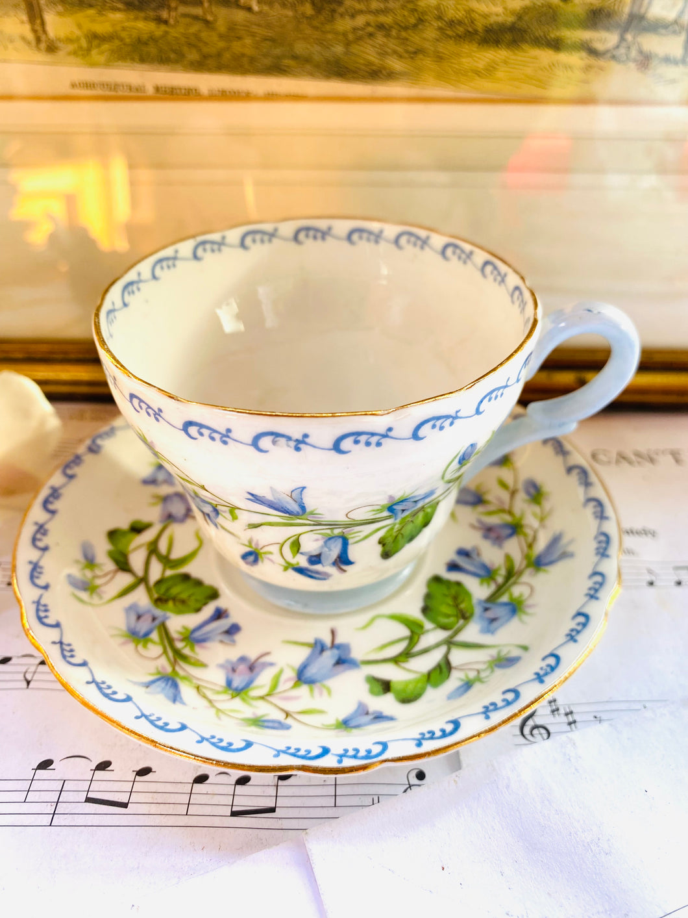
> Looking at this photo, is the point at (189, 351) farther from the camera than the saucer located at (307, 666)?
Yes.
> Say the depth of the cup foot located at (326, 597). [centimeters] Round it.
19
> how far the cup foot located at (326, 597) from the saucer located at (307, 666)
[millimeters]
18
